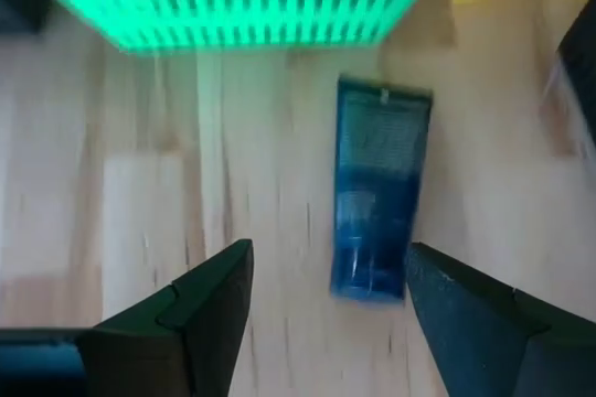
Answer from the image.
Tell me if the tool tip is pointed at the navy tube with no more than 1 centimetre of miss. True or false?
false
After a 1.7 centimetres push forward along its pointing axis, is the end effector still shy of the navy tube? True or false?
true
